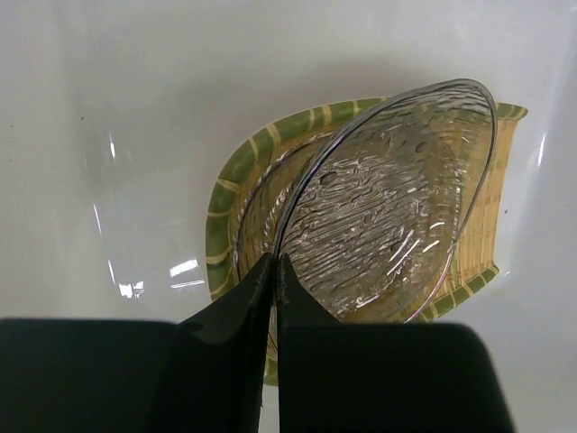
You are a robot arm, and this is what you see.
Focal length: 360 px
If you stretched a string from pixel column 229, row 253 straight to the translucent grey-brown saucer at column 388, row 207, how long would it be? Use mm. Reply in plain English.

The 3D distance between pixel column 229, row 253 and the translucent grey-brown saucer at column 388, row 207 comes to 86 mm.

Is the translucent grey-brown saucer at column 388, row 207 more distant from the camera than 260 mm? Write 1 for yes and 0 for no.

0

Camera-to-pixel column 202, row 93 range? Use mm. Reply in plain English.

The distance from the camera to pixel column 202, row 93 comes out to 173 mm.

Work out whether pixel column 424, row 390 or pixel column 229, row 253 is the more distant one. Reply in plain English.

Of pixel column 424, row 390 and pixel column 229, row 253, the more remote from the camera is pixel column 229, row 253.

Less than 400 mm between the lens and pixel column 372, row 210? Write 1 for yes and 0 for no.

1

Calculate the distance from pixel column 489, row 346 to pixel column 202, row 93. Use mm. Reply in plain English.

A string stretched from pixel column 489, row 346 to pixel column 202, row 93 would measure 377 mm.

